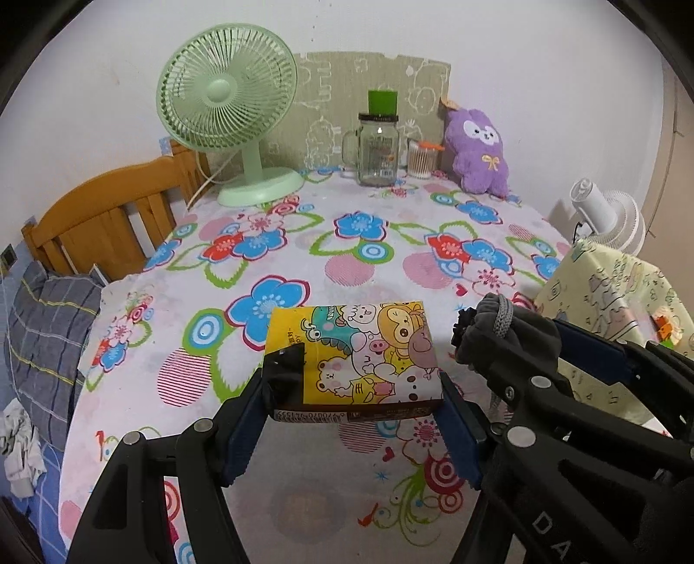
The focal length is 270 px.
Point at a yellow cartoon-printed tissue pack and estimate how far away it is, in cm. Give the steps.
Position in the image: (358, 363)
Opposite edges: (263, 367), (436, 358)
Span in the image = √((436 − 263)² + (367 − 358)²) = 173 px
Physical span ≈ 7.2 cm
Depth = focal length × physical span / span in the image = 270 × 7.2 / 173 = 11.2 cm
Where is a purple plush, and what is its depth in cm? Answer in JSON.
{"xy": [480, 165], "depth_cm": 43.8}
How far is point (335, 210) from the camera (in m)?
0.40
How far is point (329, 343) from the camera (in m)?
0.11
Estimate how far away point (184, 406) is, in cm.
17.3
